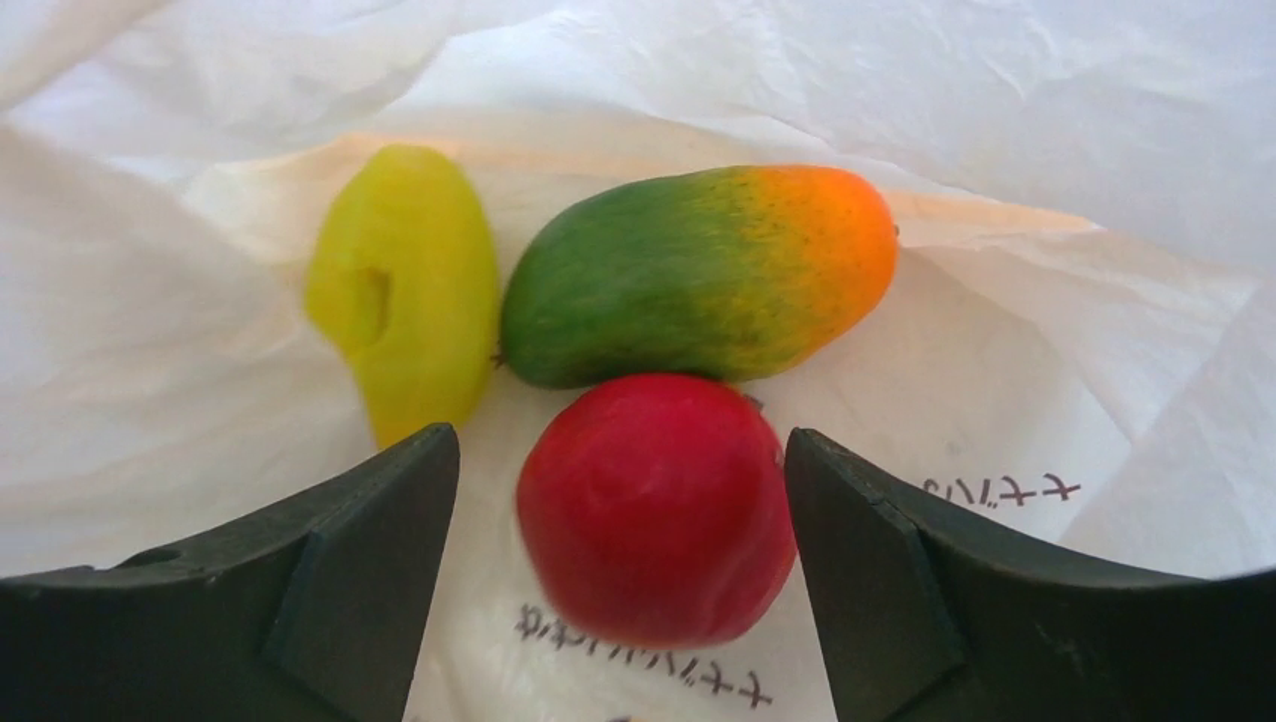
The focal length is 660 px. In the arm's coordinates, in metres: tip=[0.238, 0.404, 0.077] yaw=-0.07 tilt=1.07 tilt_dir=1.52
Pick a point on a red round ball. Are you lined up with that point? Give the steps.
Red round ball: pixel (658, 510)
Going straight down, the gripper lands at: (621, 443)
Error right in the picture ≈ 0.009 m
Error up in the picture ≈ -0.016 m
Picture right, in the arm's axes = (cos(yaw), sin(yaw)) = (cos(-0.07), sin(-0.07)) = (0.998, -0.070)
Picture up, in the arm's axes = (-sin(yaw), cos(yaw)) = (0.070, 0.998)
Move = error right * picture right + error up * picture up = 0.009 * (0.998, -0.070) + (-0.016) * (0.070, 0.998) = (0.008, -0.017) m
New position = tip + move = (0.238, 0.404) + (0.008, -0.017) = (0.246, 0.387) m
Distance to move = sqrt(0.008^2 + (-0.017)^2) = 0.019 m
Lined up (within 0.02 m)? 0.019 < 0.02, so yes
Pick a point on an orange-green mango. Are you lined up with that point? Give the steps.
Orange-green mango: pixel (697, 274)
Going straight down, the gripper lands at: (621, 443)
Error right in the picture ≈ 0.020 m
Error up in the picture ≈ 0.046 m
Picture right, in the arm's axes = (cos(yaw), sin(yaw)) = (cos(-0.07), sin(-0.07)) = (0.998, -0.070)
Picture up, in the arm's axes = (-sin(yaw), cos(yaw)) = (0.070, 0.998)
Move = error right * picture right + error up * picture up = 0.020 * (0.998, -0.070) + 0.046 * (0.070, 0.998) = (0.023, 0.045) m
New position = tip + move = (0.238, 0.404) + (0.023, 0.045) = (0.261, 0.449) m
Distance to move = sqrt(0.023^2 + 0.045^2) = 0.051 m
Lined up (within 0.02 m)? 0.051 >= 0.02, so no
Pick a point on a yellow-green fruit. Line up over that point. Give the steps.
Yellow-green fruit: pixel (405, 288)
Going straight down, the gripper lands at: (621, 443)
Error right in the picture ≈ -0.062 m
Error up in the picture ≈ 0.044 m
Picture right, in the arm's axes = (cos(yaw), sin(yaw)) = (cos(-0.07), sin(-0.07)) = (0.998, -0.070)
Picture up, in the arm's axes = (-sin(yaw), cos(yaw)) = (0.070, 0.998)
Move = error right * picture right + error up * picture up = -0.062 * (0.998, -0.070) + 0.044 * (0.070, 0.998) = (-0.059, 0.048) m
New position = tip + move = (0.238, 0.404) + (-0.059, 0.048) = (0.179, 0.452) m
Distance to move = sqrt((-0.059)^2 + 0.048^2) = 0.076 m
Lined up to begin with (within 0.02 m)? 0.076 >= 0.02, so no
